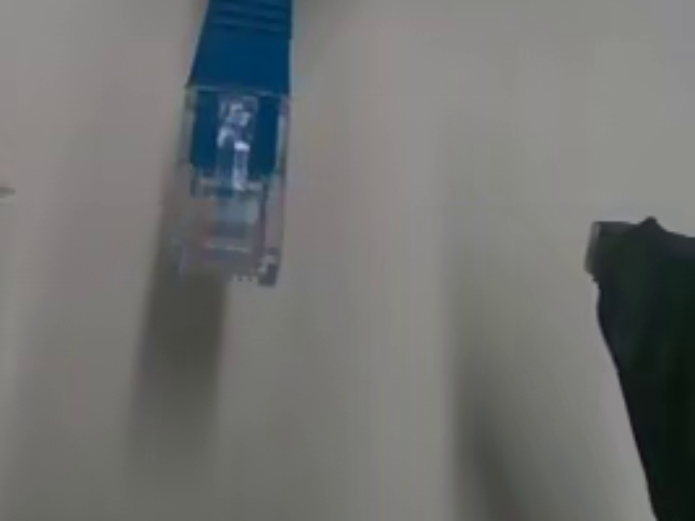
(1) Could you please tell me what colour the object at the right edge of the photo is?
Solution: The object at the right edge is black.
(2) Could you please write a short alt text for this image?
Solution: A clear-tipped network connector hangs down in front of a plain pale background, with a dark shape at the right.
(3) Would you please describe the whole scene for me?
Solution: A network cable with a blue boot and a clear plastic connector comes in from the top of the view, in front of a plain pale grey surface. A dark object, probably part of the gripper, reaches in from the right edge. Soft shadows fall across the surface.
(4) Which sits further from the lens, the spot at pixel (74, 136) or the spot at pixel (331, 475)?
Solution: spot at pixel (74, 136)
(5) Compute the depth of the plug at (235, 126) in camera coordinates. (in inches) No need to be exact. Just the number.
Solution: 4
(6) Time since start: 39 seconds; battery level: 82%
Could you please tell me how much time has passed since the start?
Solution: 39 seconds
(7) I'd like the distance from the camera to the spot at pixel (3, 449). (in inches) No need to be exact. Just the number.
Solution: 5
(8) The spot at pixel (449, 22) or the spot at pixel (402, 475): which one is farther away from the camera?
Solution: spot at pixel (449, 22)
